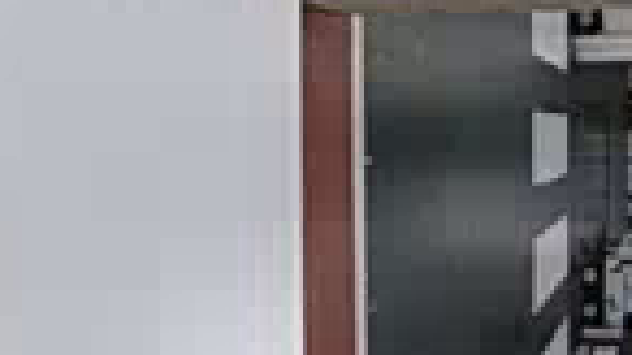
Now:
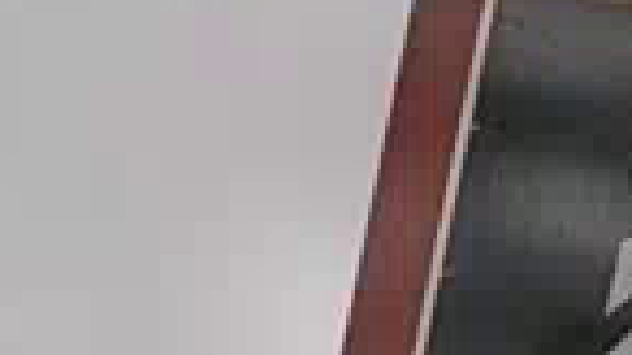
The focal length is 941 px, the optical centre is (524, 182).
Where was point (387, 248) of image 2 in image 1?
[308, 298]
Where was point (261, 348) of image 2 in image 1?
out of view
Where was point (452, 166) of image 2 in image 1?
[354, 204]
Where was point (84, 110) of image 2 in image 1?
[41, 239]
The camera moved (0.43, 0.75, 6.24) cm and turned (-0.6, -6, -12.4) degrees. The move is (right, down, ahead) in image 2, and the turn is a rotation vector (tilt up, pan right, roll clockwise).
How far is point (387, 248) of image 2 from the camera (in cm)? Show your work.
Same point in image 1: (308, 298)
Lens distortion: small
Without the rotation = (308, 298) rotated by (0.6, 6, 12.4) degrees = (391, 248)
Shift in x = 391 - 387 = 4 px, too small to triangulate
Estimated depth ≈ 291.7 cm
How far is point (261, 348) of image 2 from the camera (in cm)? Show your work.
Same point in image 1: out of view, so can't triangulate
Estimated depth ≈ 52.0 cm
